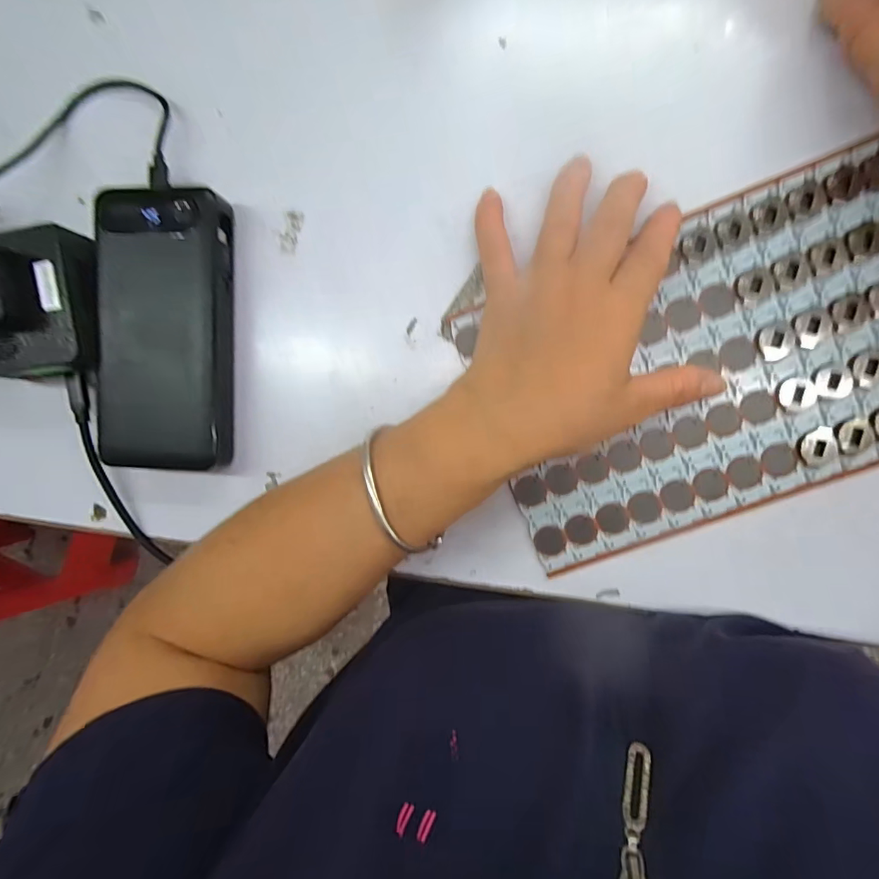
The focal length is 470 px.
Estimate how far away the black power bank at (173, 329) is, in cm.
27.6
